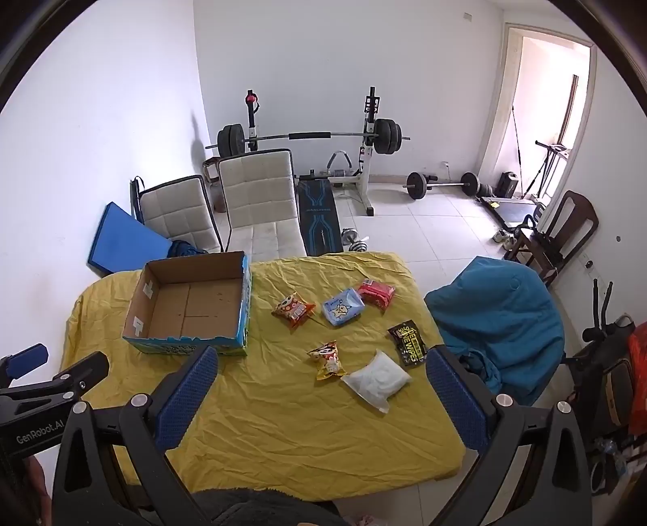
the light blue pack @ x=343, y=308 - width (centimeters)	10.0
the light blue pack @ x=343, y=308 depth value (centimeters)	60.8
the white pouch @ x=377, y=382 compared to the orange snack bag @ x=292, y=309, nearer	white pouch
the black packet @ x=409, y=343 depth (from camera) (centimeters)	55.0
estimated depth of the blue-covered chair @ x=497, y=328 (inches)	23.2
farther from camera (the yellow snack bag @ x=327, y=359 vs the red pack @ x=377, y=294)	red pack
